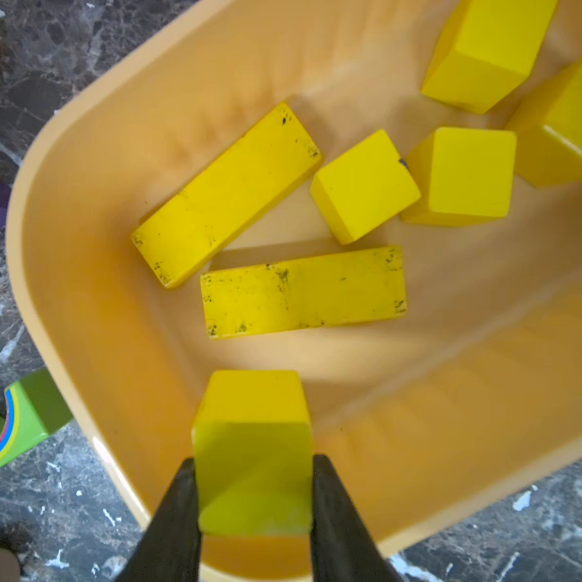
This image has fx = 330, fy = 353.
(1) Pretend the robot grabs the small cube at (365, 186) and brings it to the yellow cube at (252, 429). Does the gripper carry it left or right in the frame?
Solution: Left.
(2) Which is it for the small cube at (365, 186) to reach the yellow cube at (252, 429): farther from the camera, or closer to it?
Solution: Closer.
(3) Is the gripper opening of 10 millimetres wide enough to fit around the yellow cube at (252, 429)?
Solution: No.
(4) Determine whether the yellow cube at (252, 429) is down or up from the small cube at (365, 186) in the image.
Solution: Down.
